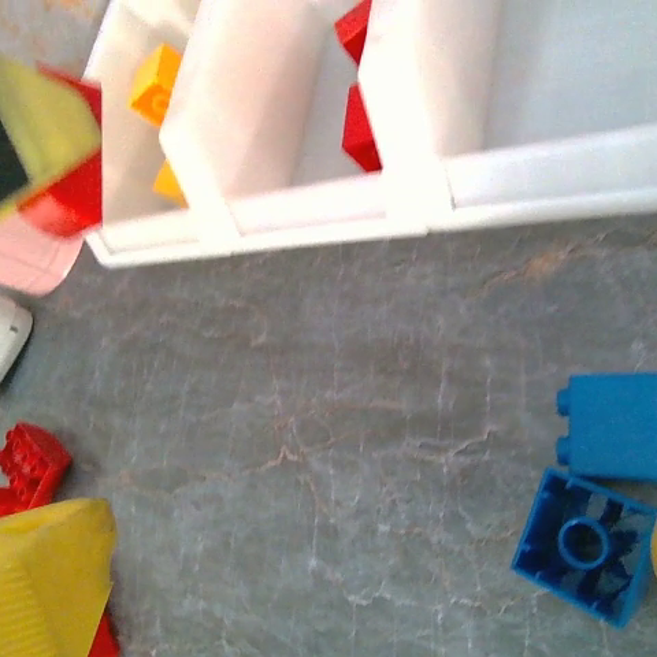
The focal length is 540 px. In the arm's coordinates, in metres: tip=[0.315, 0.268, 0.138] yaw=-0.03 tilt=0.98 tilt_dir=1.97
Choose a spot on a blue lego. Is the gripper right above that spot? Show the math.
Blue lego: at (586, 541)
Where the gripper would land: (529, 533)
Error right in the image ≈ 0.015 m
Error up in the image ≈ -0.003 m
Image right, in the arm's axes = (cos(yaw), sin(yaw)) = (cos(-0.03), sin(-0.03)) = (1.000, -0.030)
Image up, in the arm's axes = (-sin(yaw), cos(yaw)) = (0.030, 1.000)
Move = error right * image right + error up * image up = 0.015 * (1.000, -0.030) + (-0.003) * (0.030, 1.000) = (0.015, -0.003) m
New position = tip + move = (0.315, 0.268) + (0.015, -0.003) = (0.330, 0.265) m
Distance to move = sqrt(0.015^2 + (-0.003)^2) = 0.015 m
Lined up (within 0.02 m)? 0.015 < 0.02, so yes
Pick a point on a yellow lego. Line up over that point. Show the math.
Yellow lego: at (156, 74)
Where the gripper would land: (529, 533)
Error right in the image ≈ -0.196 m
Error up in the image ≈ 0.268 m
Image right, in the arm's axes = (cos(yaw), sin(yaw)) = (cos(-0.03), sin(-0.03)) = (1.000, -0.030)
Image up, in the arm's axes = (-sin(yaw), cos(yaw)) = (0.030, 1.000)
Move = error right * image right + error up * image up = -0.196 * (1.000, -0.030) + 0.268 * (0.030, 1.000) = (-0.188, 0.274) m
New position = tip + move = (0.315, 0.268) + (-0.188, 0.274) = (0.127, 0.542) m
Distance to move = sqrt((-0.188)^2 + 0.274^2) = 0.332 m
Lined up before the move (within 0.02 m)? 0.332 >= 0.02, so no
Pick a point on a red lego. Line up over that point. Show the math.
Red lego: at (357, 143)
Where the gripper would land: (529, 533)
Error right in the image ≈ -0.063 m
Error up in the image ≈ 0.173 m
Image right, in the arm's axes = (cos(yaw), sin(yaw)) = (cos(-0.03), sin(-0.03)) = (1.000, -0.030)
Image up, in the arm's axes = (-sin(yaw), cos(yaw)) = (0.030, 1.000)
Move = error right * image right + error up * image up = -0.063 * (1.000, -0.030) + 0.173 * (0.030, 1.000) = (-0.058, 0.175) m
New position = tip + move = (0.315, 0.268) + (-0.058, 0.175) = (0.257, 0.443) m
Distance to move = sqrt((-0.058)^2 + 0.175^2) = 0.184 m
Lined up before the move (within 0.02 m)? 0.184 >= 0.02, so no
